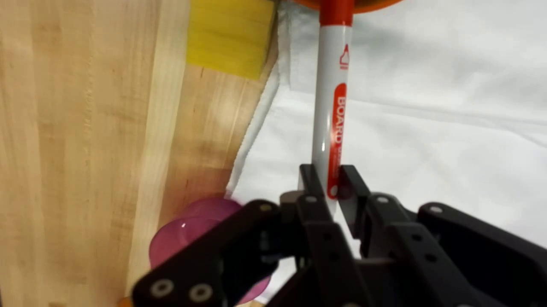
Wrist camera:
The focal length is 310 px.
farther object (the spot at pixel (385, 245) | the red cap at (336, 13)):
The red cap at (336, 13)
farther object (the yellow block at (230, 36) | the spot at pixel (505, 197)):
The spot at pixel (505, 197)
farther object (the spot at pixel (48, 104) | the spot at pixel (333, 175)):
The spot at pixel (48, 104)
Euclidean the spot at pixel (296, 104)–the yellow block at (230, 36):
8.5 cm
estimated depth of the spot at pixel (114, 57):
26.5 cm
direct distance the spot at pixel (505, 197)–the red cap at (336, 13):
25.2 cm
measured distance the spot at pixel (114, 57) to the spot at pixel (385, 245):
26.2 cm
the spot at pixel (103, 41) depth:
26.0 cm
